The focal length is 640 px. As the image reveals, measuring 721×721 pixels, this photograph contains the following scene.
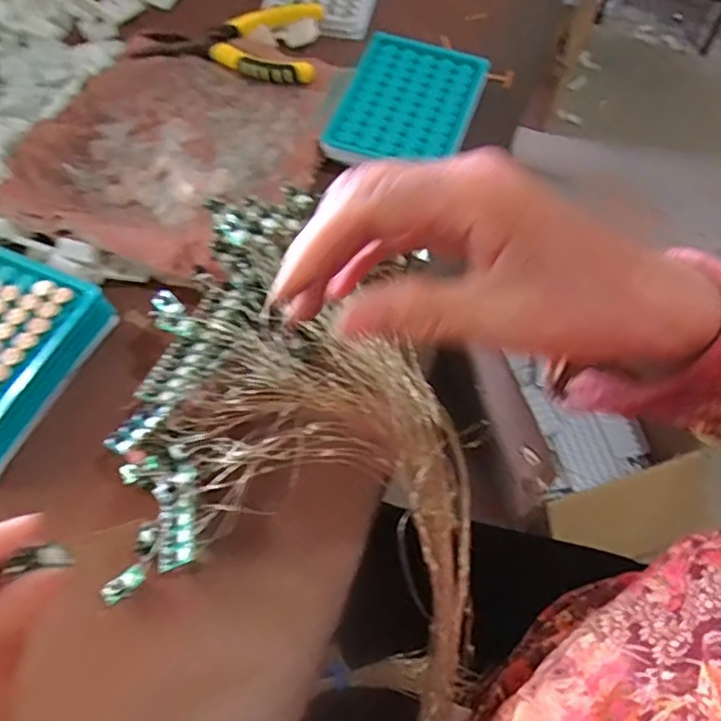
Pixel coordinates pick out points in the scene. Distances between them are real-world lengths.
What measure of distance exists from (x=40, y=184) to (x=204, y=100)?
14.2cm

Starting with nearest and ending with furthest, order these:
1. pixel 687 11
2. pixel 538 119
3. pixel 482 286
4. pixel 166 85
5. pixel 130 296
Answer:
1. pixel 482 286
2. pixel 130 296
3. pixel 166 85
4. pixel 538 119
5. pixel 687 11

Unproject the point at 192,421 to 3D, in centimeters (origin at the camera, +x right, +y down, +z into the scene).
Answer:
(-9.1, 3.3, 34.7)

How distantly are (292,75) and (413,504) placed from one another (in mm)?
350

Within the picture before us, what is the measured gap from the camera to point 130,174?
46.5cm

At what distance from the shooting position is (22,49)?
543mm

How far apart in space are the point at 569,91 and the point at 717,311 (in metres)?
1.58

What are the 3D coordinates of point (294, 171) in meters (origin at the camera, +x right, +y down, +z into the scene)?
(-0.047, -0.136, 0.459)

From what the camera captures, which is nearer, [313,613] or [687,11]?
[313,613]

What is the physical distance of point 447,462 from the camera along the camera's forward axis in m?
0.37

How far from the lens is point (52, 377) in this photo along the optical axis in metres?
0.38

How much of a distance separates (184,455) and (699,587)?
9.83 inches

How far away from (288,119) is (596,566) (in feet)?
1.42

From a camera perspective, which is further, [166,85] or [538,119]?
[538,119]

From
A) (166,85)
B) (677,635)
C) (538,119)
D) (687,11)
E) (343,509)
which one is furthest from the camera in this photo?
(687,11)

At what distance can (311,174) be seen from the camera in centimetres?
46.1

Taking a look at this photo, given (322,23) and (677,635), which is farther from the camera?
(322,23)

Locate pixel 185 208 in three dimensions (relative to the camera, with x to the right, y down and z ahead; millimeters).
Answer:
(-122, -106, 446)

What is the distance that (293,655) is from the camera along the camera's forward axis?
31.4cm

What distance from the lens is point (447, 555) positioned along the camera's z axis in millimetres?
369

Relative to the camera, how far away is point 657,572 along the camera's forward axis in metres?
0.30

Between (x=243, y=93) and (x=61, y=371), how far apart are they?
0.27 metres

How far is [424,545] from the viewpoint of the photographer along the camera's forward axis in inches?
14.10
